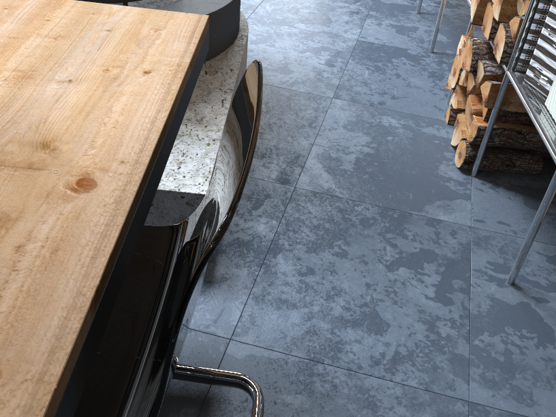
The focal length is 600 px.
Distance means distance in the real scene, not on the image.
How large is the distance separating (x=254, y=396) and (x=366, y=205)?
86 cm

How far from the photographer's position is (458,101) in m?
2.41

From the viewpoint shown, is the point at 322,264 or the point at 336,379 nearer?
the point at 336,379

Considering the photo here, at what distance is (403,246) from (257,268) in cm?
47

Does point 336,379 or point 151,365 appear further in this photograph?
point 336,379

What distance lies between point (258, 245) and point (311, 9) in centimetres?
207

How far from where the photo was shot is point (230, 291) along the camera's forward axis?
5.44 ft

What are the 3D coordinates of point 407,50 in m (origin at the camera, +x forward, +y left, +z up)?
(3.11, -0.66, 0.81)

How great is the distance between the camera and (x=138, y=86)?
1.01m

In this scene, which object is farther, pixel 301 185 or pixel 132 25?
pixel 301 185

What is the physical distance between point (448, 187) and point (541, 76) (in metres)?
0.50

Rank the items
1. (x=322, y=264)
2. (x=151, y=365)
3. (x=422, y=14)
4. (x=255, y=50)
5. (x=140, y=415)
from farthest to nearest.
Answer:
(x=422, y=14)
(x=255, y=50)
(x=322, y=264)
(x=151, y=365)
(x=140, y=415)

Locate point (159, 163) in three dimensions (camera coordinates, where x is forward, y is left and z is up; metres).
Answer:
(0.92, 0.18, 0.07)

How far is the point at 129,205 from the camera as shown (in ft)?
2.51

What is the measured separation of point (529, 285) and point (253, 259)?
2.70 ft

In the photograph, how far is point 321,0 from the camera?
359 cm

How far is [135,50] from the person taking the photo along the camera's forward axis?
1.12m

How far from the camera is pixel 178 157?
171 cm

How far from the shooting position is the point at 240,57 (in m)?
2.26

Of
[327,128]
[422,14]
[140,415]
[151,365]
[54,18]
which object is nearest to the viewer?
[140,415]

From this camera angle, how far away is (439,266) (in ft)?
5.94

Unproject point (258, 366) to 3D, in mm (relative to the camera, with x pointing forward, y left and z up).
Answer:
(1464, 47, -386)

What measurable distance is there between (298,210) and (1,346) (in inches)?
56.4
